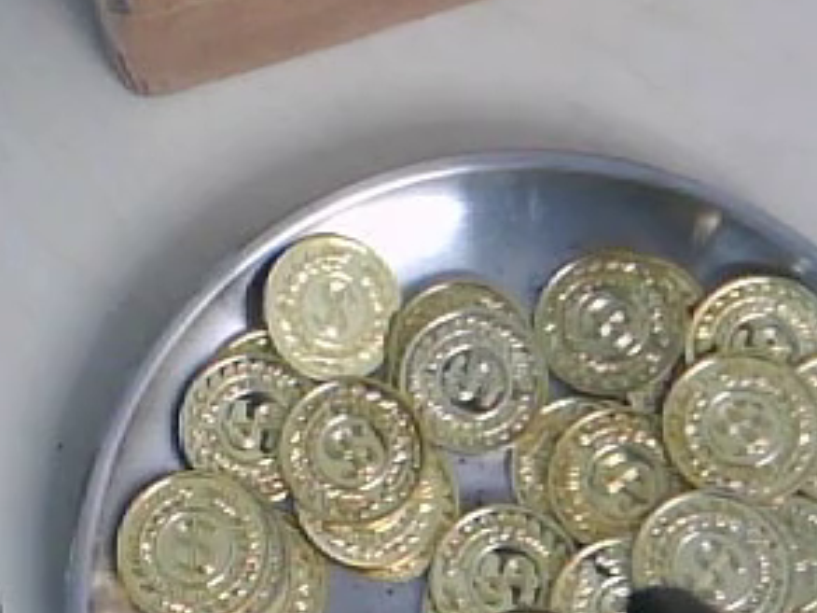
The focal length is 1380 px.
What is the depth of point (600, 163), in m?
0.322
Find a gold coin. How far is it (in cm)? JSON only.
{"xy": [328, 289], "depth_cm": 32.3}
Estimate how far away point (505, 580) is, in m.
0.309
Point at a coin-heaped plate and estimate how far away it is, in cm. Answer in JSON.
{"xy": [505, 216], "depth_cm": 32.8}
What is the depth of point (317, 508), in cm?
31.1
